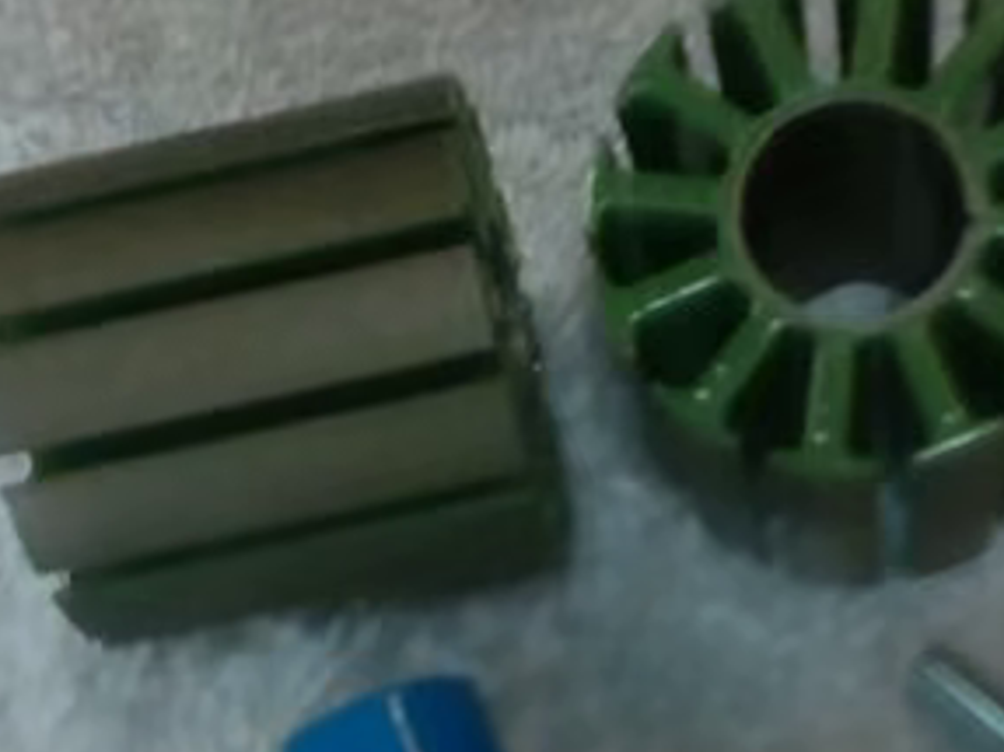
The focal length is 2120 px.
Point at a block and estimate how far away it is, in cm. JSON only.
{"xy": [257, 355], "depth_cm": 16.3}
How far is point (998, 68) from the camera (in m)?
0.159
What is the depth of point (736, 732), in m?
0.190
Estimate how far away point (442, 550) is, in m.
0.175
